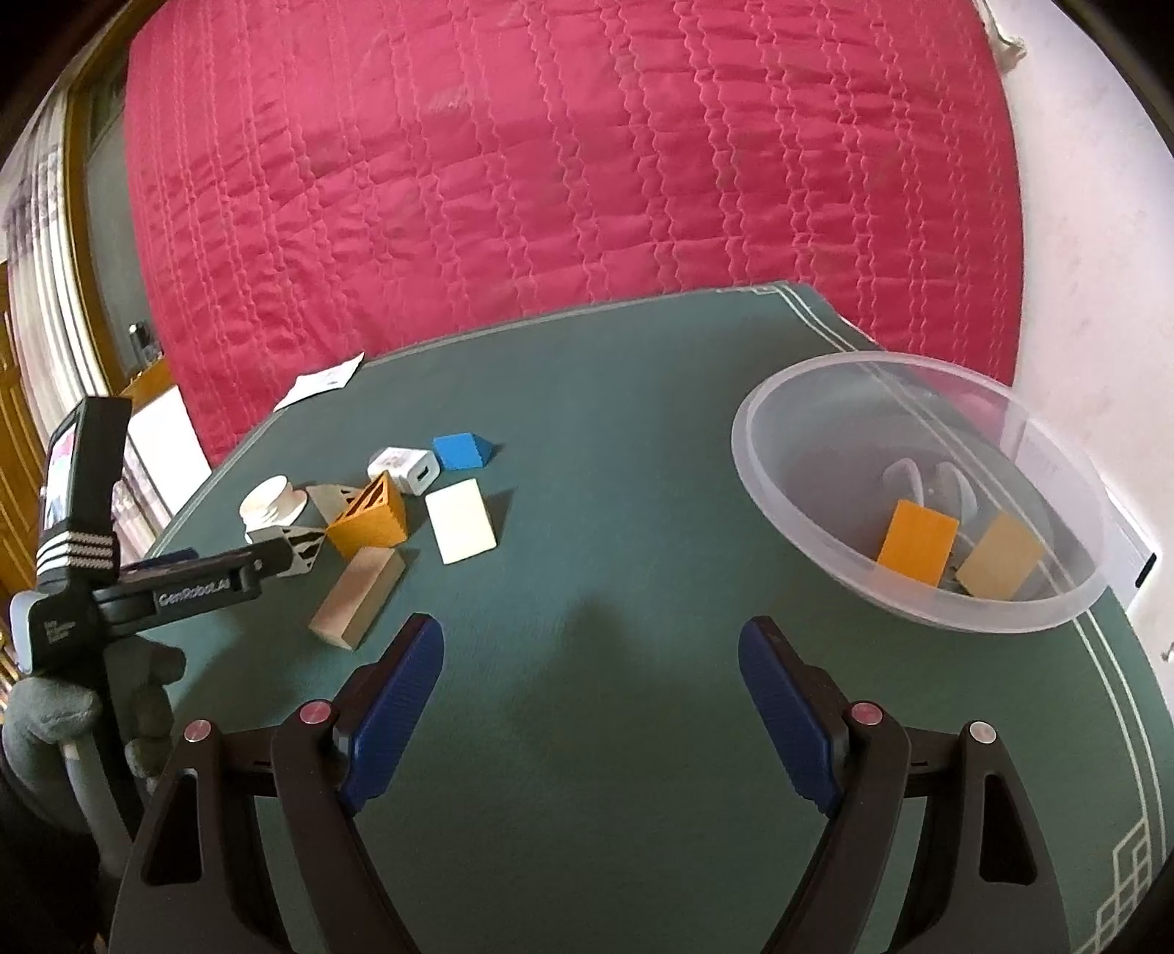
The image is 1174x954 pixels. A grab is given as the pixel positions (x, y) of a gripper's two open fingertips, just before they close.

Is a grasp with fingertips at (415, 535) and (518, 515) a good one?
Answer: Yes

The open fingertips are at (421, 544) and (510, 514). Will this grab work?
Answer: Yes

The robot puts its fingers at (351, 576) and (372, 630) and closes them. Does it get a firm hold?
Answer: No

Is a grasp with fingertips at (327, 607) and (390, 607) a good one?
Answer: Yes

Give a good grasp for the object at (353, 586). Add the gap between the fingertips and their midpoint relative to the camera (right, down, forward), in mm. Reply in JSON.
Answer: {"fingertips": [[318, 595], [406, 617]], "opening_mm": 72, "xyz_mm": [-120, 57, 209]}

